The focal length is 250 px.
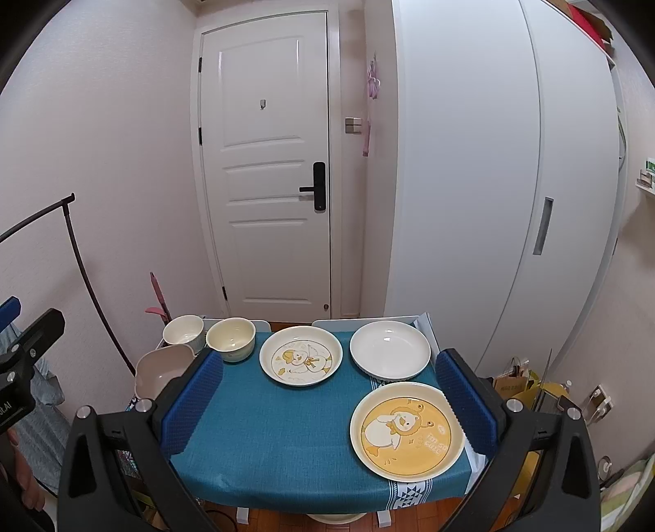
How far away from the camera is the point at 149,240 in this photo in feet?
3.025

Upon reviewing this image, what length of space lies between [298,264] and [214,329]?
103.8 centimetres

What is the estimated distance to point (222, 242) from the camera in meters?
1.486

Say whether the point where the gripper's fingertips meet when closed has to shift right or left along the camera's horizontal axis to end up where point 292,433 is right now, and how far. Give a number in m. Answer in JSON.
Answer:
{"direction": "left", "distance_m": 0.064}

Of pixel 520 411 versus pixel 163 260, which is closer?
pixel 520 411

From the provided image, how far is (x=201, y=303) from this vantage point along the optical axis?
4.747 feet

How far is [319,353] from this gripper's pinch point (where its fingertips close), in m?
0.424

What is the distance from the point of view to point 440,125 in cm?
48.5

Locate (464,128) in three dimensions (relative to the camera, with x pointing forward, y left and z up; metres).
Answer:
(0.481, -0.341, 0.375)

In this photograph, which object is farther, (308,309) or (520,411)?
(308,309)

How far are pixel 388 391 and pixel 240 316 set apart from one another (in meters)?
1.558

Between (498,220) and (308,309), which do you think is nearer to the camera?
(498,220)

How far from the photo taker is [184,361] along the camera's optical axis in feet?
1.519

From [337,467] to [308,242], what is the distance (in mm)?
1278

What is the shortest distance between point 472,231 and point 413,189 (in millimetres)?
225

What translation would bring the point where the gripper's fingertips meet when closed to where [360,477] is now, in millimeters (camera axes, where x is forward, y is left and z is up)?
(161, -46, -266)

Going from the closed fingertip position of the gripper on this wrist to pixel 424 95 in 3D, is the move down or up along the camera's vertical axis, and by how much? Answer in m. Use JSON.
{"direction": "up", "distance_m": 0.467}

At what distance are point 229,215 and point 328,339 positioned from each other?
1160mm

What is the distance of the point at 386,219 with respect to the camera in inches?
28.31

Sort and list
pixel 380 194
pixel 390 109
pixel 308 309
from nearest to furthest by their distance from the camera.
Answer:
pixel 390 109, pixel 380 194, pixel 308 309

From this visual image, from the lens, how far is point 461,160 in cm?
52.7

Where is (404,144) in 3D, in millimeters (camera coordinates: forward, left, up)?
(518, -178, 317)

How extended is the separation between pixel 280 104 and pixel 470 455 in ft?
5.030

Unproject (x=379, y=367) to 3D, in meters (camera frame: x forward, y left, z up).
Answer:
(0.483, -0.102, -0.182)

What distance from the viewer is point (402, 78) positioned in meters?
0.428

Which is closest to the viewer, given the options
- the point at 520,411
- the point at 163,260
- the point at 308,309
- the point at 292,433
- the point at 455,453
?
the point at 520,411

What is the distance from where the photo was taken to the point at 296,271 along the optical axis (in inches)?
61.80
